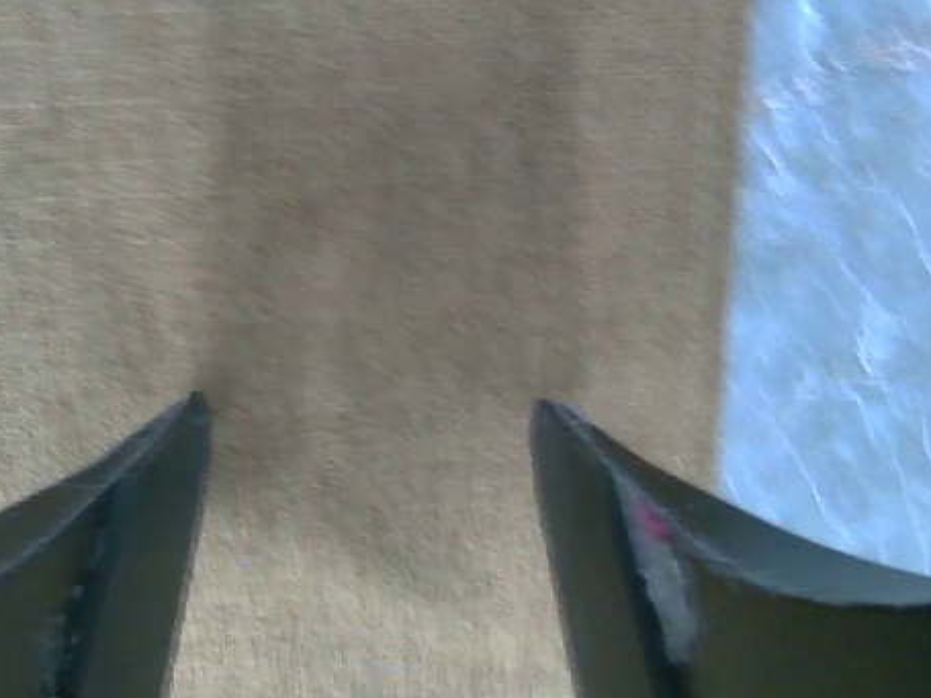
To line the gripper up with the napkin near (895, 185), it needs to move 4.0 inches to the right.
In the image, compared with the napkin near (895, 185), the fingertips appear lower.
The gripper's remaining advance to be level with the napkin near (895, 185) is 1.4 inches.
